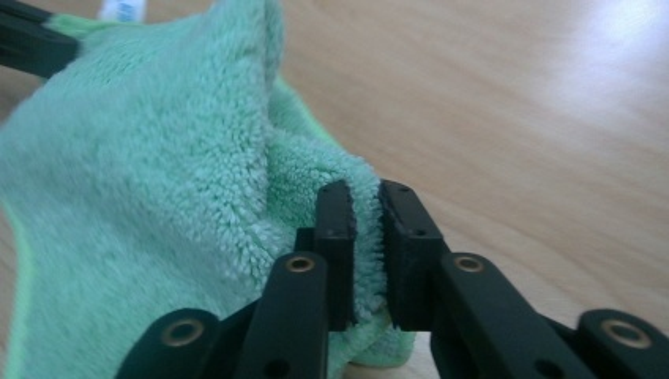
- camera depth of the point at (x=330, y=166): 0.105 m.
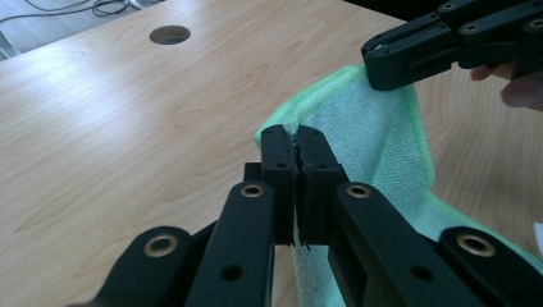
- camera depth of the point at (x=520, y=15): 0.117 m.
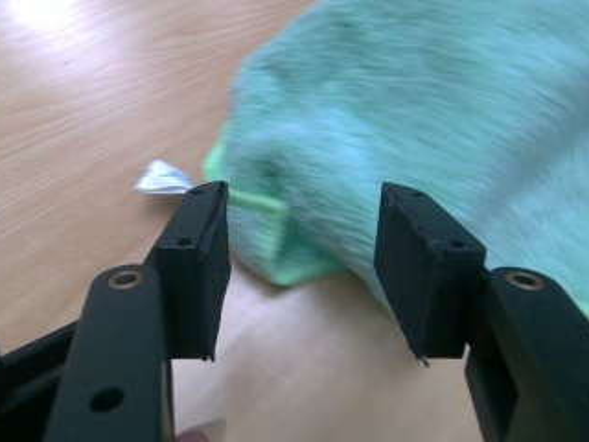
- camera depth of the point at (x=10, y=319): 0.142 m.
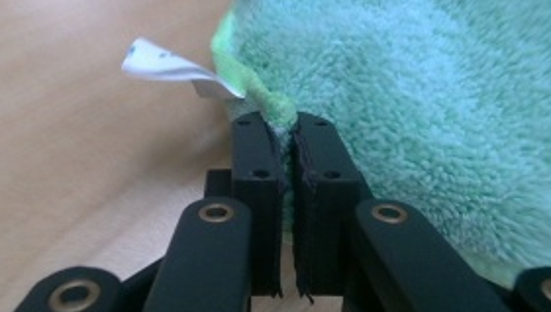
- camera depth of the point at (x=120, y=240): 0.125 m.
